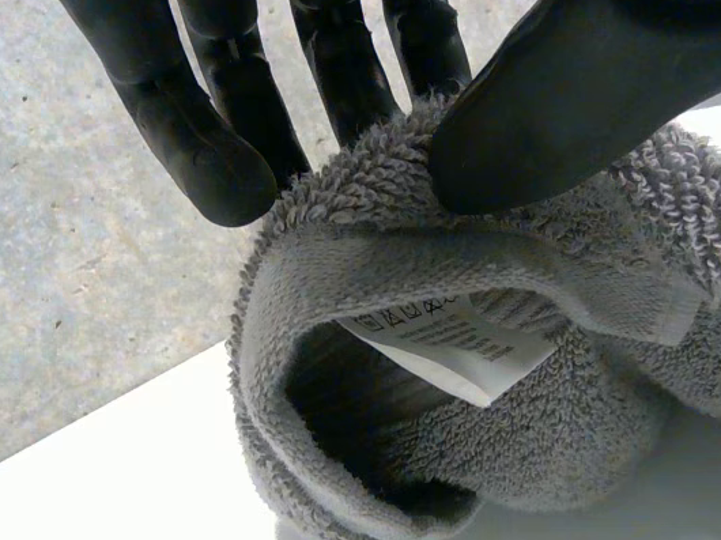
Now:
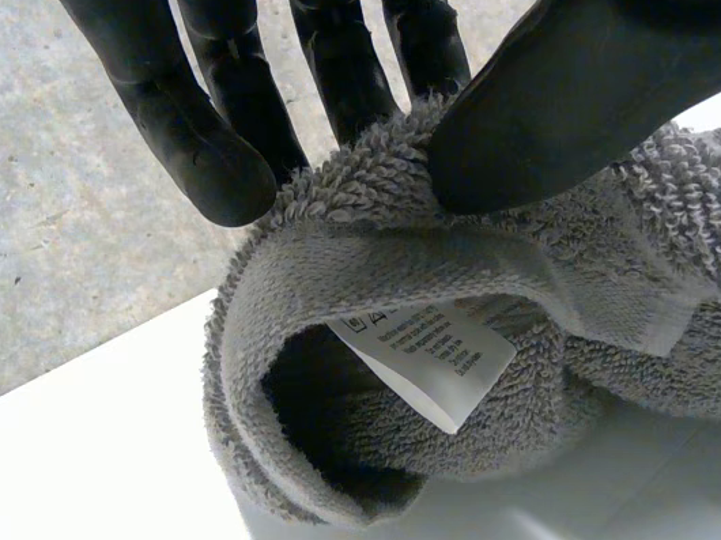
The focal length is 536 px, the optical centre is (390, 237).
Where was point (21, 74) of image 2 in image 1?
[64, 123]
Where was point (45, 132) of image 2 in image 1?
[86, 178]
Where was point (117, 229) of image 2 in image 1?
[154, 271]
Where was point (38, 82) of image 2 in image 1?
[80, 130]
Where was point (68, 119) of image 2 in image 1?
[108, 164]
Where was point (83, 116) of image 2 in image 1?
[122, 161]
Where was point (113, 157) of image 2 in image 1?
[150, 200]
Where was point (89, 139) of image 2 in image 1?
[127, 183]
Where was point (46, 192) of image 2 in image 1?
[87, 237]
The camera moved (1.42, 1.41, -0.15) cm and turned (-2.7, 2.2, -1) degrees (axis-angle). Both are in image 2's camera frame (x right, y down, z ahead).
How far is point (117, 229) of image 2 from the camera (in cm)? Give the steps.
Same point in image 1: (154, 271)
Lens distortion: small
With the camera's turn undone = (154, 271) rotated by (2.7, -2.2, 1) degrees = (129, 242)
Shift in y = 242 − 229 = 13 px
Pixels from centre = 242 − 237 = 5 px
Depth = (focal length × move down − pixels from centre × move ahead) ÷ shift = (536 × 1.41 − 5 × (-0.15)) ÷ 13 = (755.76 − (-0.75)) ÷ 13 = 756.51 ÷ 13 = 58.2 cm
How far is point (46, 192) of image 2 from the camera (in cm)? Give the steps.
Same point in image 1: (87, 237)
Lens distortion: small
With the camera's turn undone = (87, 237) rotated by (2.7, -2.2, 1) degrees = (59, 206)
Shift in y = 206 − 192 = 14 px
Pixels from centre = 206 − 237 = -31 px
Depth = (focal length × move down − pixels from centre × move ahead) ÷ shift = (536 × 1.41 − (-31) × (-0.15)) ÷ 14 = (755.76 − 4.65) ÷ 14 = 751.11 ÷ 14 = 53.7 cm
